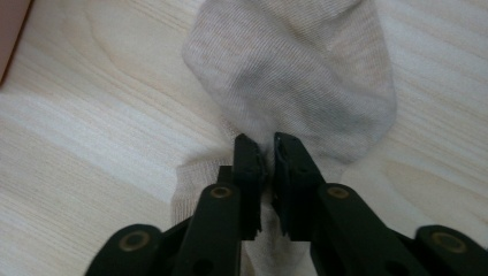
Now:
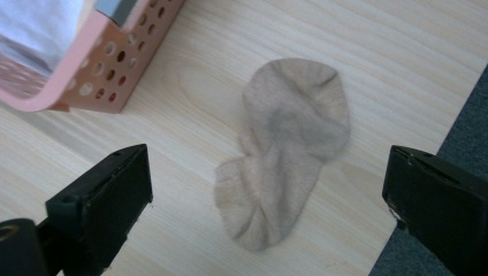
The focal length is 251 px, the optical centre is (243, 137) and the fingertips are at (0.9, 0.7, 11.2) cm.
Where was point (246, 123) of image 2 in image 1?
[212, 99]
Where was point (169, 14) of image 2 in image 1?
out of view
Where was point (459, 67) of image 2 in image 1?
out of view
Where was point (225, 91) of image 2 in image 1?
[173, 42]
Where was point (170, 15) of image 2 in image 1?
out of view
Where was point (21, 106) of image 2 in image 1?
out of view
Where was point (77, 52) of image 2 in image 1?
out of view
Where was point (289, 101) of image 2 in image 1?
[278, 59]
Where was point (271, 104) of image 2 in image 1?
[239, 69]
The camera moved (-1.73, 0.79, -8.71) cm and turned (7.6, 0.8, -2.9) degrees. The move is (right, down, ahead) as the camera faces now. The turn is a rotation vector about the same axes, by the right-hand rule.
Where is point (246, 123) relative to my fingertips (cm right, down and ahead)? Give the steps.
In image 1: (212, 99)
Lens distortion: small
Corrected for the turn = (212, 99) rotated by (-7.6, -0.8, 2.9) degrees = (210, 131)
Disparity in x = 210 - 246 = -36 px
Pixels from centre = 210 - 243 = -33 px
Depth = (focal length · move right - pixels from centre · move ahead) / disparity = (251 · (-1.73) - (-33) · (-8.71)) / (-36) = (-434.23 - 287.43) / (-36) = -721.66 / (-36) = 20.0 cm
Right of the camera = (x - centre x) · depth / focal length = (246 - 243) · 20.0 / 251 = 0.2 cm
Down from the camera = (y - centre y) · depth / focal length = (123 - 137) · 20.0 / 251 = -1.1 cm
From the fingertips = (right, down, depth) - fingertips = (0.2, -1.1, 20.0) - (0.9, 0.7, 11.2) = (-0.7, -1.8, 8.8) cm
Is that point where the fingertips would close? no
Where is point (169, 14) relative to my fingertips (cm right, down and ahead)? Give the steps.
In image 1: out of view, so can't triangulate
Depth ≈ 19.9 cm
Right of the camera ≈ -5.9 cm
Down from the camera ≈ -9.9 cm
From the fingertips = (right, down, depth) - fingertips = (-5.9, -9.9, 19.9) - (0.9, 0.7, 11.2) = (-6.8, -10.6, 8.7) cm
Is that point where the fingertips would close? no
